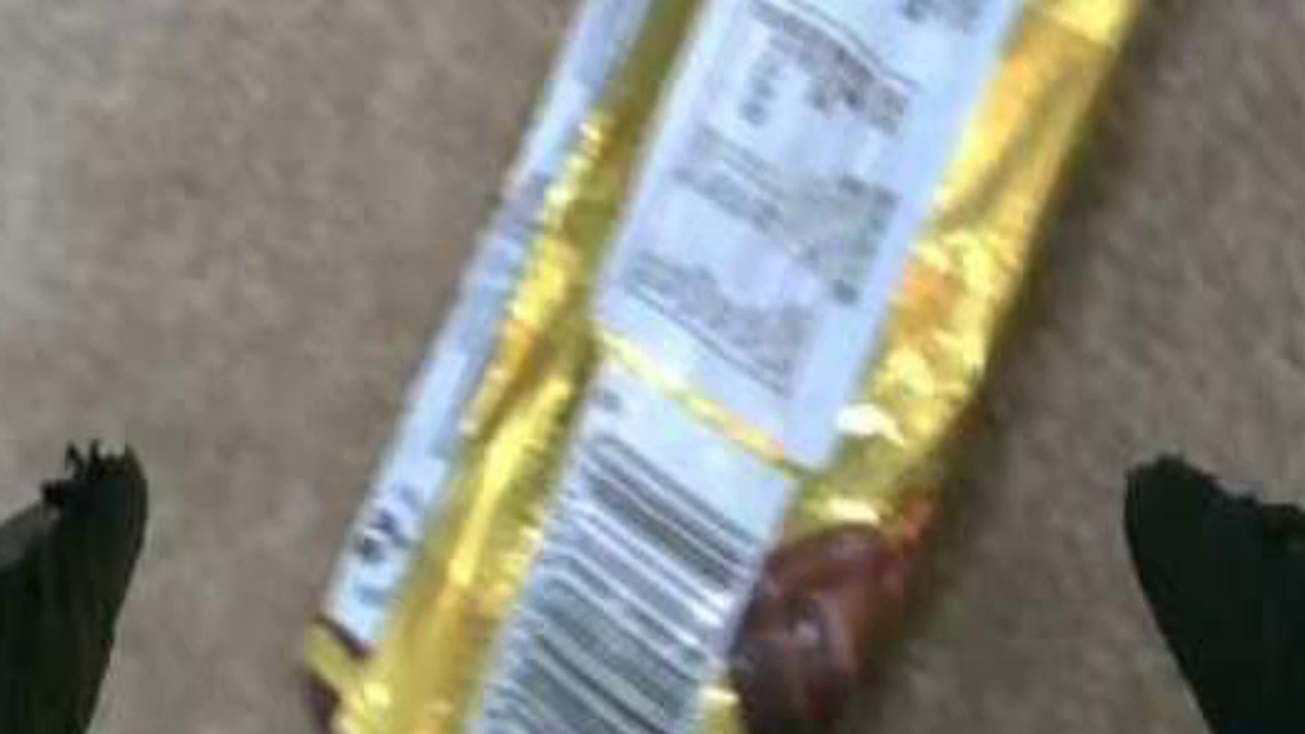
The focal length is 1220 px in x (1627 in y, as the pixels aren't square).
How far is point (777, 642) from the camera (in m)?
0.145
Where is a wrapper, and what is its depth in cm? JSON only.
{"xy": [597, 640], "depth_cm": 14.5}
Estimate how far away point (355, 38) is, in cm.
20.0
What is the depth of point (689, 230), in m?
0.146
